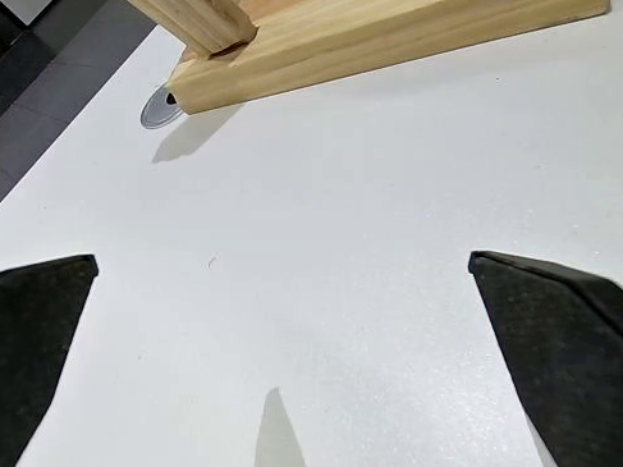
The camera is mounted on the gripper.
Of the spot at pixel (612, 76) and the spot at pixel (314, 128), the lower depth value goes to the spot at pixel (612, 76).
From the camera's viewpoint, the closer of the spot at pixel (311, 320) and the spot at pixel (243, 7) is the spot at pixel (311, 320).
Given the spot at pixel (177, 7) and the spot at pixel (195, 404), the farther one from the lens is the spot at pixel (177, 7).
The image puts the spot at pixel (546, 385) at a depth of 2.7 in.
